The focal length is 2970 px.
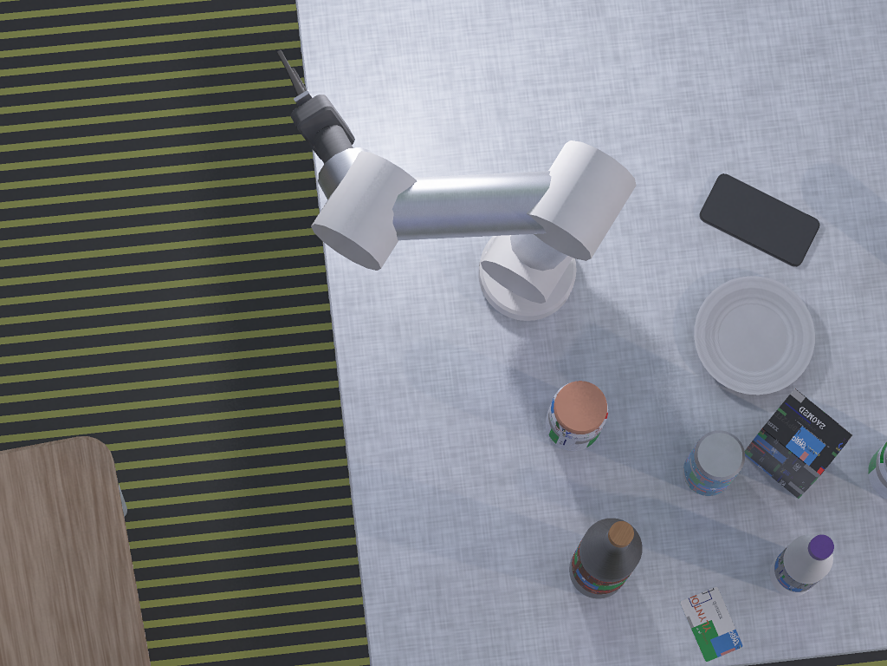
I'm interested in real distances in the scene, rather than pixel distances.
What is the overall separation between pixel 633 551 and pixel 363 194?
0.570 metres

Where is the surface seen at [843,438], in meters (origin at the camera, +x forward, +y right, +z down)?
(3.770, 0.508, 0.134)

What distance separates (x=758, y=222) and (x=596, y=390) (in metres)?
0.364

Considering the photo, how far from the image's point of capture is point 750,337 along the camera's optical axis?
3968mm

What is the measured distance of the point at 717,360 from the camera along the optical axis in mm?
3952

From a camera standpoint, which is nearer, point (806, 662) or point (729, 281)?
point (729, 281)

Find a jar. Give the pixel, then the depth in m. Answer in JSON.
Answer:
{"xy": [576, 415], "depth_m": 3.817}

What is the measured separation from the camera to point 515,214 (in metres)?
3.521

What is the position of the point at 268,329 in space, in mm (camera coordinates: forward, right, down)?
(4586, -270, -6)

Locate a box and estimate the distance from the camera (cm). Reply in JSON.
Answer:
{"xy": [797, 444], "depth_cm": 376.6}

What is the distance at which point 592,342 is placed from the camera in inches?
155.95

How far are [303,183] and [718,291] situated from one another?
35.94 inches

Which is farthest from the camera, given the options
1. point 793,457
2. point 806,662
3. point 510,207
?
point 806,662

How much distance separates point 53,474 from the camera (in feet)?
13.304

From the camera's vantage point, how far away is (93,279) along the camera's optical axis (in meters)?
4.592

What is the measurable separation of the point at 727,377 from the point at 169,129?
113.9 centimetres

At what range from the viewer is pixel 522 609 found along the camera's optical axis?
12.716ft

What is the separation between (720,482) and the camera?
12.526ft

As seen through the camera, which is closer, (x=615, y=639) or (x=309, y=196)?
(x=615, y=639)
